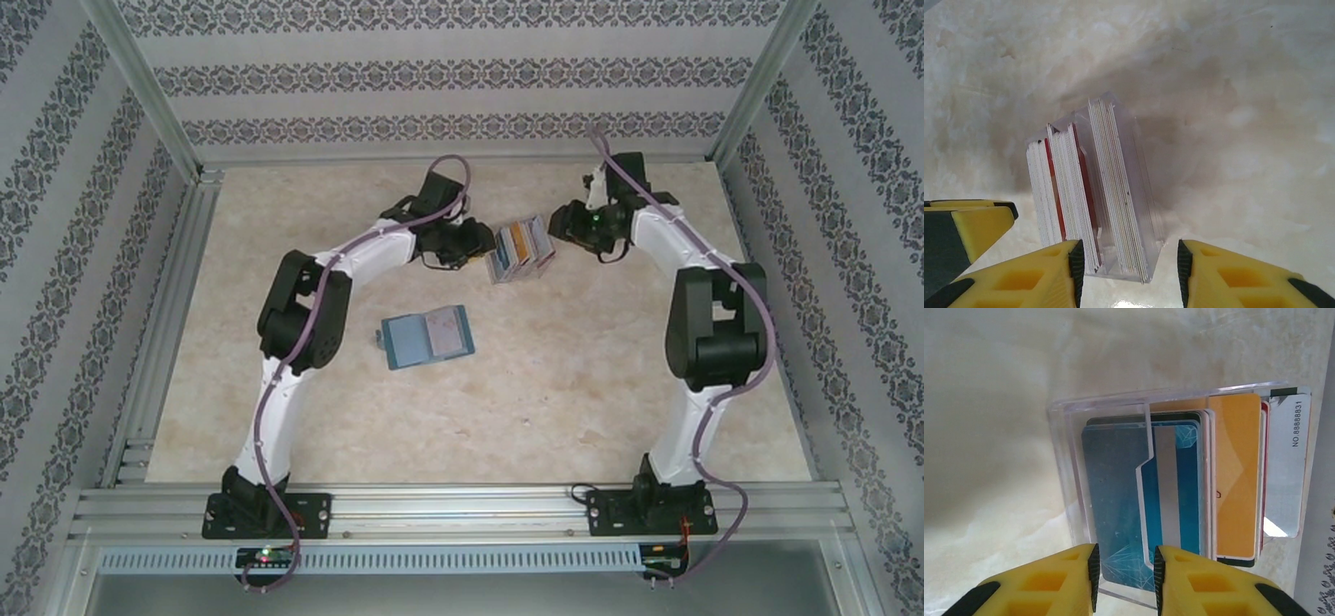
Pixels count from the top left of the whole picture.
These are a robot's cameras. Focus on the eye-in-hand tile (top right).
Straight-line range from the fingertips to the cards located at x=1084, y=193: 2.2 in.
